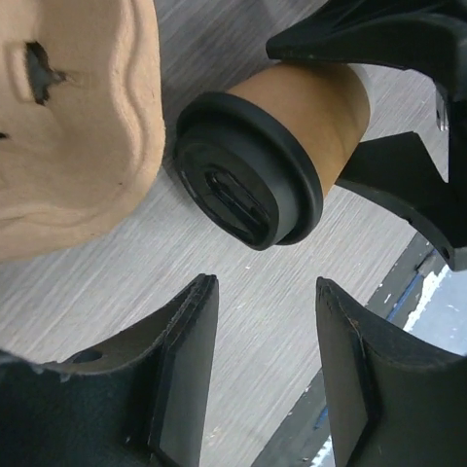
**Question:** If the gripper moves 8.2 centimetres in the direction it points, is it still short of the black lid, or not? Write 1 for yes and 0 for no.
**Answer:** 0

**Question:** Where does the black lid sit laterally compared with the fingertips (cm)?
**Answer:** 0.8 centimetres to the left

